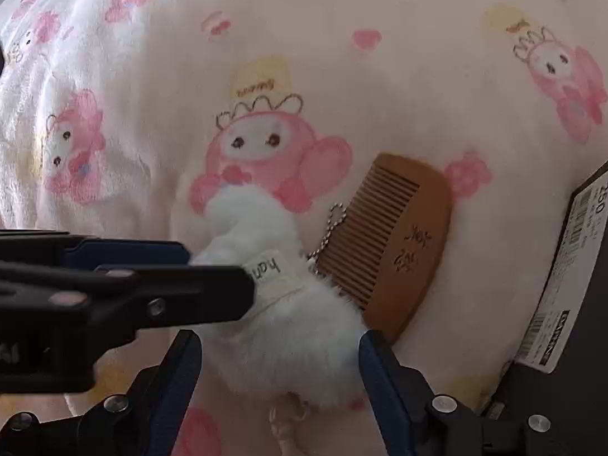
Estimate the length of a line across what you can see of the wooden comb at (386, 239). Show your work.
Actual span: about 4.8 cm
Opposite edges: (345, 214), (436, 270)
Span in the image = sqrt((436 - 345)^2 + (270 - 214)^2) = 107 px
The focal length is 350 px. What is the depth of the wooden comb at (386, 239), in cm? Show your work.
Distance from the camera = focal length * actual span / span in the image = 350 * 4.8 / 107 = 15.7 cm
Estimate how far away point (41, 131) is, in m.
0.21
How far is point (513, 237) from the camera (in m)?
0.13
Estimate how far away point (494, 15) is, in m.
0.15
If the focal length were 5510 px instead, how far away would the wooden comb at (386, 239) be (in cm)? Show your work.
Distance from the camera = focal length * actual span / span in the image = 5510 * 4.8 / 107 = 247.2 cm
